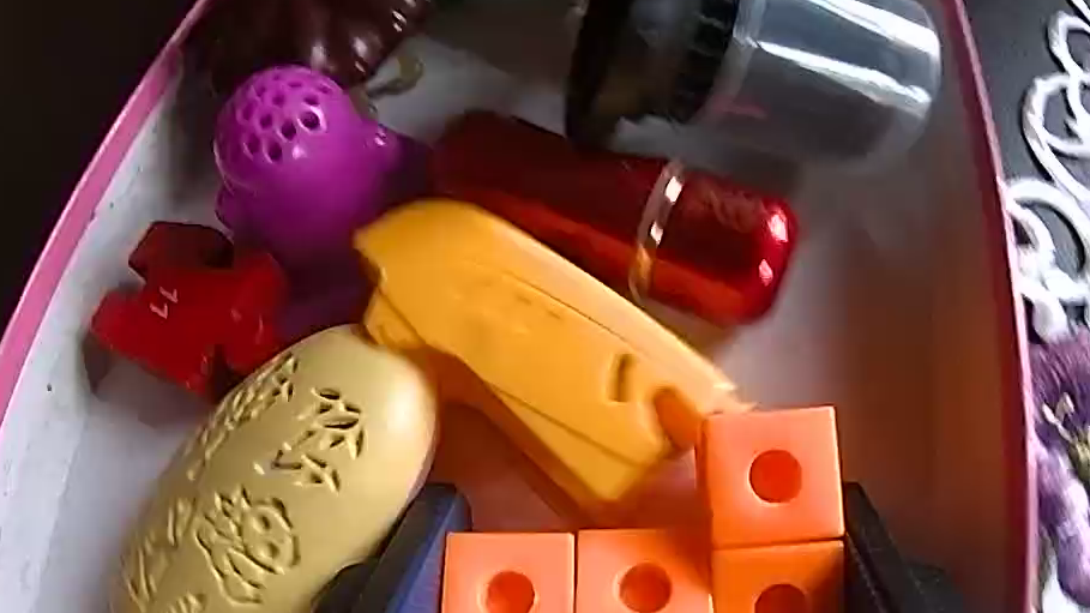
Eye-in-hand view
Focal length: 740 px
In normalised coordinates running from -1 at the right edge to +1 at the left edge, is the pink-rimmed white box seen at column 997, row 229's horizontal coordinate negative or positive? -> Negative
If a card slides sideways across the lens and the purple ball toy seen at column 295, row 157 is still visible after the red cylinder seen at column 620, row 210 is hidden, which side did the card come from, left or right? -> Right
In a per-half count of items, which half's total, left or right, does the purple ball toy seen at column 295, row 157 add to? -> Left
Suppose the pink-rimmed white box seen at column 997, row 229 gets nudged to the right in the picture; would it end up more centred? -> No
